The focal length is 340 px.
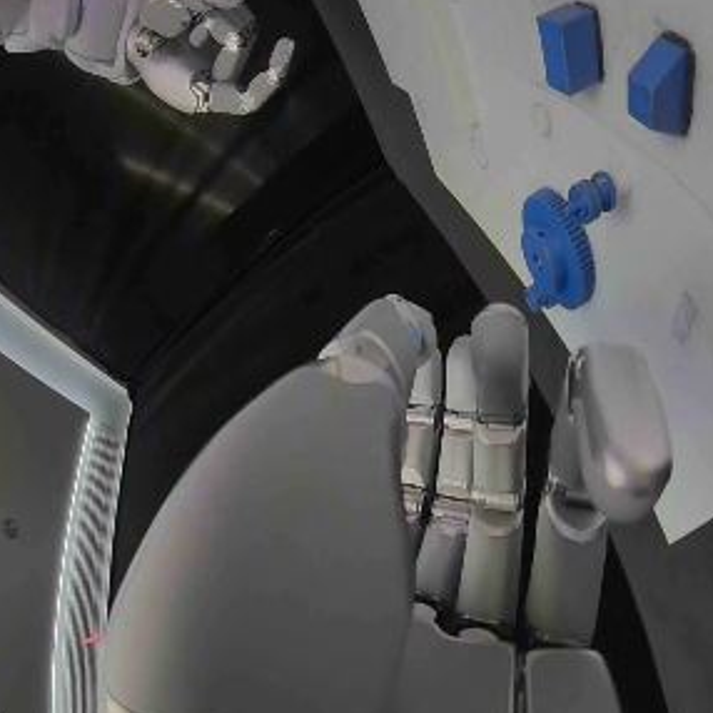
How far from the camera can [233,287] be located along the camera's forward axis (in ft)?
4.112

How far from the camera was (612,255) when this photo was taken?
131 mm

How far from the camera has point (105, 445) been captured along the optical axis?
1229 millimetres

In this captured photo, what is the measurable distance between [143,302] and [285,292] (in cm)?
64.2

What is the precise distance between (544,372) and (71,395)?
1657 mm

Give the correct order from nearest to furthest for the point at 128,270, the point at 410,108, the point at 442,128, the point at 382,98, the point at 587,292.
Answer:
the point at 587,292, the point at 442,128, the point at 410,108, the point at 382,98, the point at 128,270

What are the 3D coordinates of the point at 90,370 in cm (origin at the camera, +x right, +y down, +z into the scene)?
(-122.7, 1.6, 123.4)

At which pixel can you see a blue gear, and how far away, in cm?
(557, 233), 15.3 cm

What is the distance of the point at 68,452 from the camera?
3.443 ft

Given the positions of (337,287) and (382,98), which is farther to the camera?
(337,287)

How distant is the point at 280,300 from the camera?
44.72 inches

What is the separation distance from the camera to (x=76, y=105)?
2.272 feet

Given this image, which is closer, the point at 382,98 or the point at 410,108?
the point at 410,108

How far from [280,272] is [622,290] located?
3.803ft

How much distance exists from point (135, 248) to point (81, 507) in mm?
910

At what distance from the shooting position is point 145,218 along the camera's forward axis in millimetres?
1009

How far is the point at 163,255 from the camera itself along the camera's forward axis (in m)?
1.106

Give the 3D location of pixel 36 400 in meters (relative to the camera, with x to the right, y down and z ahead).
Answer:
(-1.308, 0.099, 0.960)
